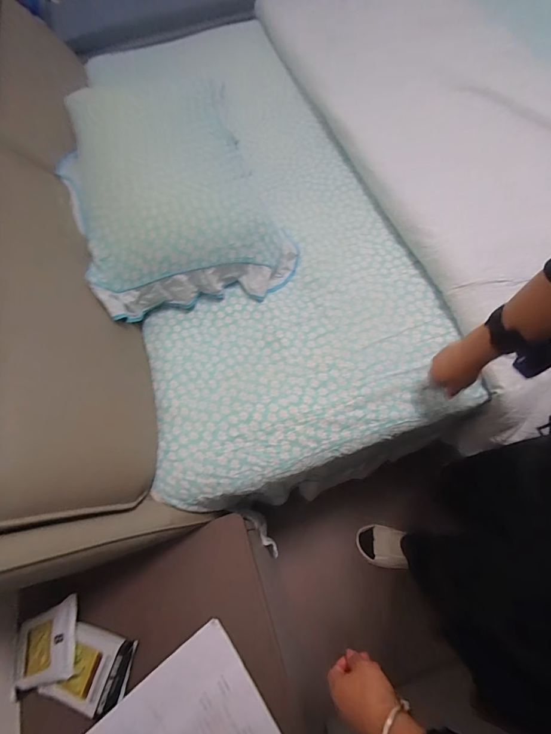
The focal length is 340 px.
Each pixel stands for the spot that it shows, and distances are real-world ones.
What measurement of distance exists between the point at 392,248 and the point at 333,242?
13.1cm

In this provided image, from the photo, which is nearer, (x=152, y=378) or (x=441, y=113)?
(x=152, y=378)

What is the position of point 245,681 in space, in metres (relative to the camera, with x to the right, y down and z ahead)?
(-0.050, 0.523, 0.567)

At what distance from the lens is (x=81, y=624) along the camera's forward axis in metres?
0.599

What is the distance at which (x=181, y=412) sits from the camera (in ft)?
2.091

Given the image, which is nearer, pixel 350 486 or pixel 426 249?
pixel 426 249

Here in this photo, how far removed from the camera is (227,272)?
70.1 centimetres

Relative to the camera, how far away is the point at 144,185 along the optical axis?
648 millimetres

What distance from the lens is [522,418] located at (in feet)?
2.182

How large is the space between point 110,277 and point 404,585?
1054mm

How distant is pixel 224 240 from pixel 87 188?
29.8 cm

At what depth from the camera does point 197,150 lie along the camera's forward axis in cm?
74.4

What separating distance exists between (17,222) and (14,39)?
2.229 feet

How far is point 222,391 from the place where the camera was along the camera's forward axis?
643 millimetres

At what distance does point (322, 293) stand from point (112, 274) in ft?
1.357

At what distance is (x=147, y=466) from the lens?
0.600 metres

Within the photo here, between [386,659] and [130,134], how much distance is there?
1283 millimetres

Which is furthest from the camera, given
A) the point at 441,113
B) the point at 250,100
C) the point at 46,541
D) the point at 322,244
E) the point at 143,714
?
the point at 441,113

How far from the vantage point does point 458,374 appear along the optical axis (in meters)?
0.506

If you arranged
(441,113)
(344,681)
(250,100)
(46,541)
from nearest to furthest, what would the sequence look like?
1. (344,681)
2. (46,541)
3. (250,100)
4. (441,113)

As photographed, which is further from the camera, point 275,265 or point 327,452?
point 275,265

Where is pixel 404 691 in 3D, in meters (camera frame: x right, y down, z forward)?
(0.271, 0.683, 0.718)

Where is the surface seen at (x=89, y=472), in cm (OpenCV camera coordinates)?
(-28.2, 16.0, 51.8)
